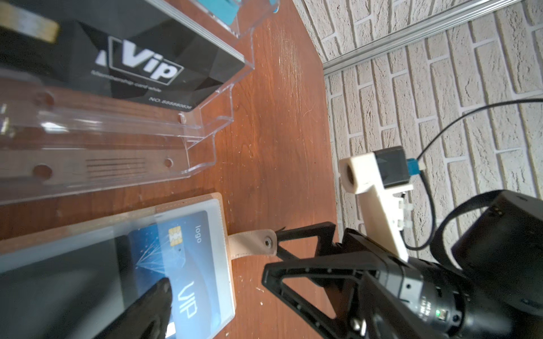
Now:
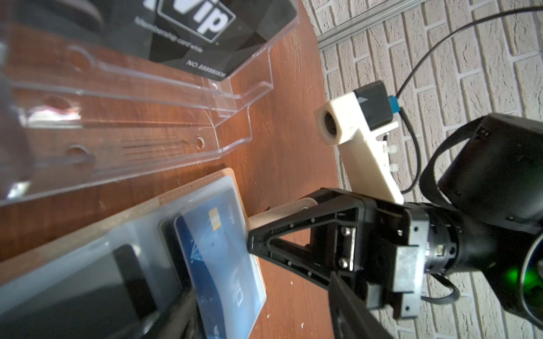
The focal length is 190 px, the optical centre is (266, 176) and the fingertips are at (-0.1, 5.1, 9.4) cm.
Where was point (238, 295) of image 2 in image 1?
[189, 307]
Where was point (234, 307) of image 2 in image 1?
[181, 318]
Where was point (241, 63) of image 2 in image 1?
[205, 98]
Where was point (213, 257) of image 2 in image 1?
[166, 269]
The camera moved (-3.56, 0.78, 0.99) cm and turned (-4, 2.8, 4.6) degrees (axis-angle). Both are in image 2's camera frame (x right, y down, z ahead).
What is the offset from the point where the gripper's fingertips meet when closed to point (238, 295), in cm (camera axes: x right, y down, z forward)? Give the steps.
In image 1: (189, 307)
Lens distortion: small
Corrected for the turn = (189, 307) rotated by (4, -2.8, -4.6) degrees = (192, 296)
Shift in x = 192 - 238 = -46 px
Pixels from centre = 192 - 266 = -74 px
Depth = (focal length * move right - pixels from centre * move ahead) / shift = (190 * (-3.56) - (-74) * 0.99) / (-46) = (-676.4 - (-73.26)) / (-46) = -603.14 / (-46) = 13.1 cm
Right of the camera: about -1.9 cm
Down from the camera: about 7.7 cm
From the fingertips = (right, down, depth) - fingertips = (-1.9, 7.7, 13.1) - (-0.1, 5.1, 9.4) = (-1.8, 2.6, 3.7) cm
Between the fingers? no
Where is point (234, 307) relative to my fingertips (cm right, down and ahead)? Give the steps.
In image 1: (181, 318)
Lens distortion: small
Corrected for the turn = (181, 318) rotated by (4, -2.8, -4.6) degrees = (185, 307)
Shift in x = 185 - 234 = -49 px
Pixels from centre = 185 - 266 = -81 px
Depth = (focal length * move right - pixels from centre * move ahead) / shift = (190 * (-3.56) - (-81) * 0.99) / (-49) = (-676.4 - (-80.19)) / (-49) = -596.21 / (-49) = 12.2 cm
Right of the camera: about -2.1 cm
Down from the camera: about 7.9 cm
From the fingertips = (right, down, depth) - fingertips = (-2.1, 7.9, 12.2) - (-0.1, 5.1, 9.4) = (-2.0, 2.8, 2.8) cm
Between the fingers? no
